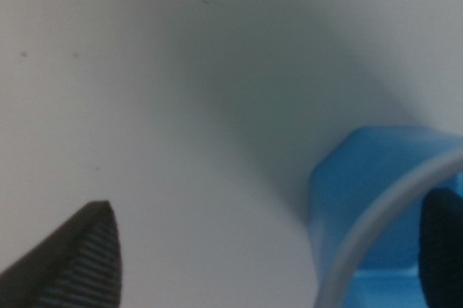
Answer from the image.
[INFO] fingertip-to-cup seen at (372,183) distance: 4.6 centimetres
